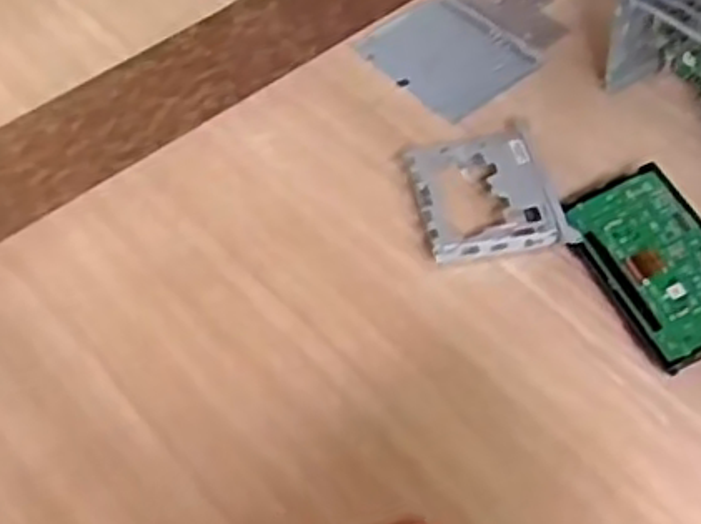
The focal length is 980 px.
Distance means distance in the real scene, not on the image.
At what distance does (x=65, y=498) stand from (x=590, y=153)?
61.9 cm

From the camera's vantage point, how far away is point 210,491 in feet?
2.668

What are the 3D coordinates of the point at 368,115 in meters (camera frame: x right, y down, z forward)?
(0.020, -0.163, 1.083)

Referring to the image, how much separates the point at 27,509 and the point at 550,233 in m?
0.541

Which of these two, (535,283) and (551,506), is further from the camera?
(535,283)

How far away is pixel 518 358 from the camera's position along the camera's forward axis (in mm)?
906

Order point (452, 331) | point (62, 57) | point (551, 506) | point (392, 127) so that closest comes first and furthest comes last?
point (551, 506) < point (452, 331) < point (392, 127) < point (62, 57)

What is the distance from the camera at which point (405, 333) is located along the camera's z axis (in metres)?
0.923

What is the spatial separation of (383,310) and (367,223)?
107mm

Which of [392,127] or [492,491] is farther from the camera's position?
[392,127]

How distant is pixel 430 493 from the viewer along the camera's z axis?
832 millimetres

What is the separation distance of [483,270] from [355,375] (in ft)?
0.568

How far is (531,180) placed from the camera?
3.262 ft

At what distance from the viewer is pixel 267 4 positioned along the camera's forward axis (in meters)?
1.216

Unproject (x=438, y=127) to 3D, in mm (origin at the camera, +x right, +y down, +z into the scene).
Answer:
(97, -148, 1070)

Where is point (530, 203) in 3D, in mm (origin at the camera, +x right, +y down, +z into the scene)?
(182, -59, 981)

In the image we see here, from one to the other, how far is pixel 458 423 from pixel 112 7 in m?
0.705

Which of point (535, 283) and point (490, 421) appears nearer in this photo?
point (490, 421)

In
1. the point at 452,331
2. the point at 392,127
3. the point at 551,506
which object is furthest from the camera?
the point at 392,127

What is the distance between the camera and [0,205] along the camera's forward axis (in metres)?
1.052

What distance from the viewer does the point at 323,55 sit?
1.116 m

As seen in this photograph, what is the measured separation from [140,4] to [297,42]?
0.704 ft

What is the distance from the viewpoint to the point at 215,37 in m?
1.155
